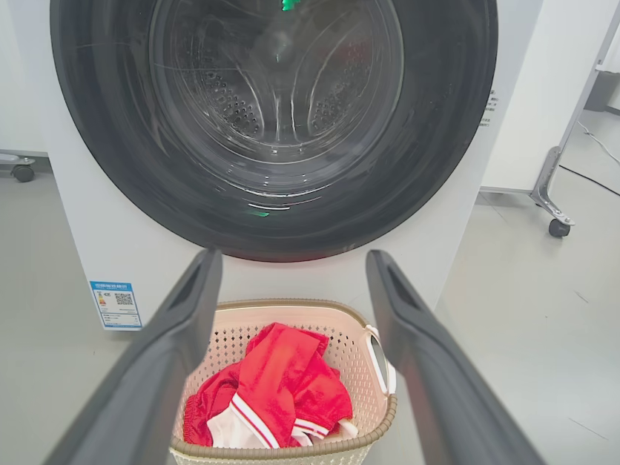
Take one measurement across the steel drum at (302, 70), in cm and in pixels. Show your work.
Real span ≈ 30.4 cm
Edges: (150, 67), (402, 72)
Span in the image = √((402 - 150)² + (72 - 67)²) = 252 px
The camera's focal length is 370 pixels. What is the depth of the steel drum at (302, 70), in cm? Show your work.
Depth = focal length · real span / span in the image = 370 · 30.4 / 252 = 44.6 cm
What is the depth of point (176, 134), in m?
0.47
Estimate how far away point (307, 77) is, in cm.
47.5
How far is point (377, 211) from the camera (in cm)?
48.9
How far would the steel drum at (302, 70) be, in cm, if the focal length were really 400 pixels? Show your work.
Depth = focal length · real span / span in the image = 400 · 30.4 / 252 = 48.3 cm
